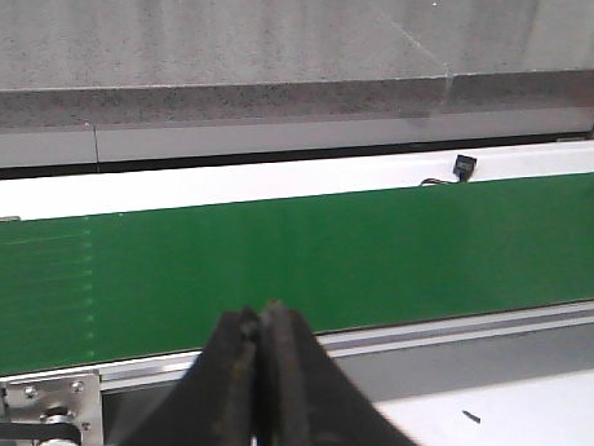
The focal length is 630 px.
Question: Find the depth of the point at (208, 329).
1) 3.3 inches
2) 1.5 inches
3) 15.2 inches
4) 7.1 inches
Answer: 3

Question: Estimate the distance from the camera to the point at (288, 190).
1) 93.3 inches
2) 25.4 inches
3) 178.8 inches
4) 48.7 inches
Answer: 2

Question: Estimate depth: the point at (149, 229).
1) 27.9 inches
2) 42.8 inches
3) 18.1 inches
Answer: 3

